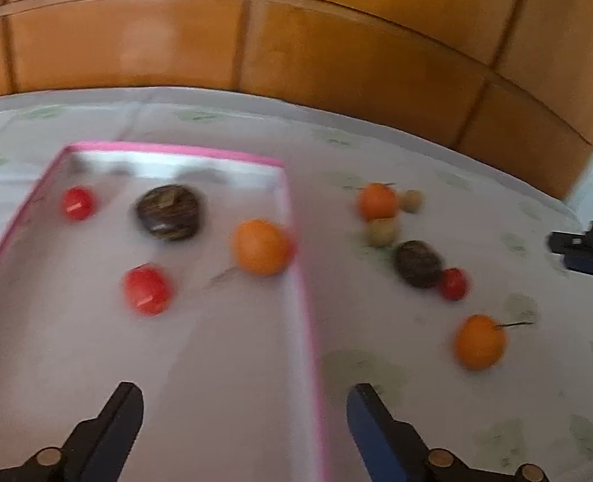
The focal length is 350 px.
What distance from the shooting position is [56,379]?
137mm

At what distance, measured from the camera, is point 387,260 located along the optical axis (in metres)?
0.286

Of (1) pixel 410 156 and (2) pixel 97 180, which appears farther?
(1) pixel 410 156

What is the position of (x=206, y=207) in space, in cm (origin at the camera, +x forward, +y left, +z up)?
(26.3, 7.0, 2.7)

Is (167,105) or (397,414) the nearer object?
(397,414)

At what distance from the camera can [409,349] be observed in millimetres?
225

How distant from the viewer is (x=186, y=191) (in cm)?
23.1

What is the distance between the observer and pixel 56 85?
0.405 meters

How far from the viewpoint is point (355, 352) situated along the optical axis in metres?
0.211

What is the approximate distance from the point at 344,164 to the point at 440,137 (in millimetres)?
282

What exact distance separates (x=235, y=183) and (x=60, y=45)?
1.278 ft

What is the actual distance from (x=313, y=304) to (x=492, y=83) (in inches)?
20.63

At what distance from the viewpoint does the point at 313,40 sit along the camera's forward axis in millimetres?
434

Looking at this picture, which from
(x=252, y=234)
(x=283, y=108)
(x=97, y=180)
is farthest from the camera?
(x=283, y=108)

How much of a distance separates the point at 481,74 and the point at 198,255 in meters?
0.541

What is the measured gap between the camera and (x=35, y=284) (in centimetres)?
17.0

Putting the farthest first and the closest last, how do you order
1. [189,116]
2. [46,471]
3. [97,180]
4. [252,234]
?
[189,116] > [97,180] > [252,234] > [46,471]

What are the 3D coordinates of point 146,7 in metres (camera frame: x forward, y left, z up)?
(0.362, 0.186, 0.335)

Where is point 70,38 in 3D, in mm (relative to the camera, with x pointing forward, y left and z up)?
(362, 309, 319)

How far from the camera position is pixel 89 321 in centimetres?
16.7

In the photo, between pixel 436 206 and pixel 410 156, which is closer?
pixel 436 206

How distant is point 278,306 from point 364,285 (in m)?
0.077

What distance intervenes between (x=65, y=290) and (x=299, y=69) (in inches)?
17.01
